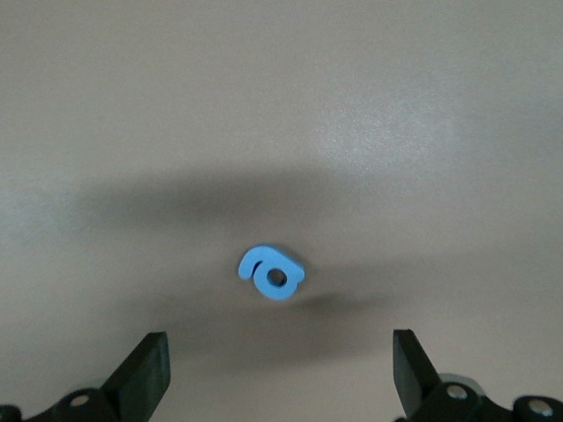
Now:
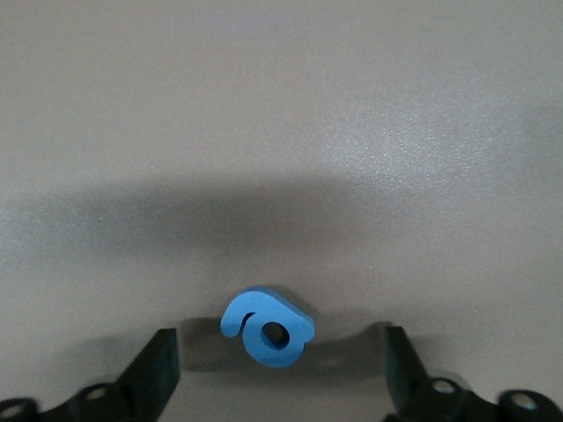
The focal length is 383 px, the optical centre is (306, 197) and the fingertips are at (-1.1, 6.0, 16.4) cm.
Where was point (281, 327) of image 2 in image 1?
[281, 272]
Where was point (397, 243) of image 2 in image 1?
[365, 212]
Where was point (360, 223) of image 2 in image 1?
[338, 199]
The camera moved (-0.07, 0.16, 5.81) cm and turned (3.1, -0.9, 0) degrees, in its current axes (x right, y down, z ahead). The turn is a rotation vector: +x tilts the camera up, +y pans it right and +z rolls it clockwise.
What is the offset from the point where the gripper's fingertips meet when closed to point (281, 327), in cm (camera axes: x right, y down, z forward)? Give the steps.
Same point in image 1: (281, 272)
Lens distortion: small
With the camera's turn undone = (281, 272) rotated by (-3.1, 0.9, 0) degrees = (287, 294)
Parallax in y = 294 − 327 = -33 px
Pixels from centre = 294 − 197 = 97 px
Depth = (focal length × move down − pixels from centre × move ahead) / parallax = (383 × 0.16 − 97 × 5.81) / (-33) = (61.28 − 563.57) / (-33) = -502.29 / (-33) = 15.2 cm
Right of the camera = (x − centre x) × depth / focal length = (281 − 306) × 15.2 / 383 = -1.0 cm
Down from the camera = (y − centre y) × depth / focal length = (327 − 197) × 15.2 / 383 = 5.2 cm
Offset = (right, down, depth) − fingertips = (-1.0, 5.2, 15.2) − (-1.1, 6.0, 16.4) = (0.1, -0.8, -1.2) cm
Would the fingertips close on that exact spot? yes
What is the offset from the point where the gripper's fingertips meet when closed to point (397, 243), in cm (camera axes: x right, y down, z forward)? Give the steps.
Same point in image 1: (365, 212)
Lens distortion: small
With the camera's turn undone = (365, 212) rotated by (-3.1, 0.9, 0) degrees = (371, 233)
Parallax in x = 371 − 397 = -26 px
Pixels from centre = 371 − 306 = 65 px
Depth = (focal length × move right − pixels from centre × move ahead) / parallax = (383 × (-0.07) − 65 × 5.81) / (-26) = (-26.81 − 377.65) / (-26) = -404.46 / (-26) = 15.6 cm
Right of the camera = (x − centre x) × depth / focal length = (397 − 306) × 15.6 / 383 = 3.7 cm
Down from the camera = (y − centre y) × depth / focal length = (243 − 197) × 15.6 / 383 = 1.9 cm
Offset = (right, down, depth) − fingertips = (3.7, 1.9, 15.6) − (-1.1, 6.0, 16.4) = (4.8, -4.1, -0.8) cm
Would the fingertips close on that exact spot? no
